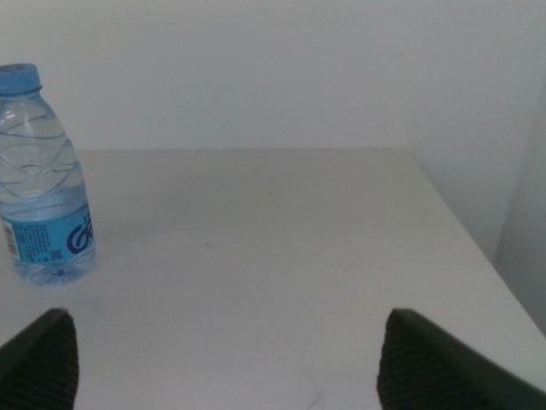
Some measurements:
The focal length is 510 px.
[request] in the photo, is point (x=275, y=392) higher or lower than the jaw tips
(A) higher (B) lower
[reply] B
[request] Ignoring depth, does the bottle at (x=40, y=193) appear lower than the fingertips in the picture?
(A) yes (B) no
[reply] B
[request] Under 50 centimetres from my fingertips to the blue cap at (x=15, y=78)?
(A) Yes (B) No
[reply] A
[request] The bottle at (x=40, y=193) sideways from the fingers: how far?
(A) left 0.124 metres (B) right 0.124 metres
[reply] A
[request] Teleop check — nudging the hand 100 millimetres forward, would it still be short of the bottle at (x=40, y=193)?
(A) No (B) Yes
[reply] B
